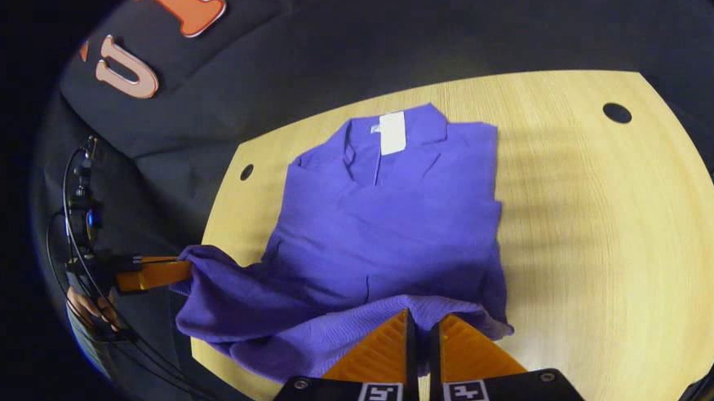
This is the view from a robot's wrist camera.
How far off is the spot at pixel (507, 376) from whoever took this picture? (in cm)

The depth is 5.9 cm.

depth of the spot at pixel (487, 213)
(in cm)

Looks like 30.0 cm.

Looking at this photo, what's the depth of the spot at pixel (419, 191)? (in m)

0.371 m.

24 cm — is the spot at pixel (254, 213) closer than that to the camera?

no

